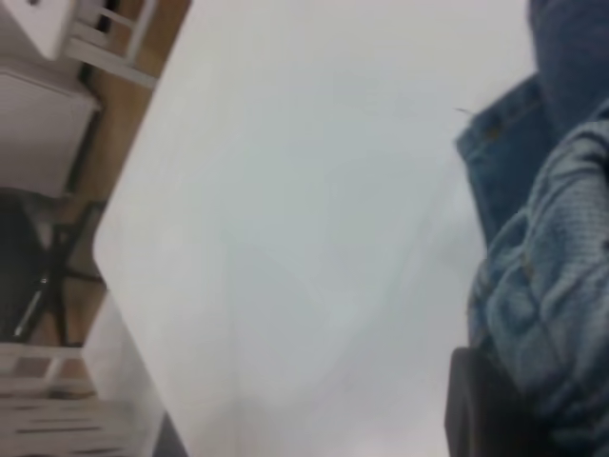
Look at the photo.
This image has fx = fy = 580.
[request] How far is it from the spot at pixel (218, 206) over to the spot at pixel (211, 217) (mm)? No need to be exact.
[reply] roughly 14 mm
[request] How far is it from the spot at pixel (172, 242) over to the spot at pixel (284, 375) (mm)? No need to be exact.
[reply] roughly 219 mm
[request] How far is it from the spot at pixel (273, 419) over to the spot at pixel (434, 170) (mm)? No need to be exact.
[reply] roughly 216 mm
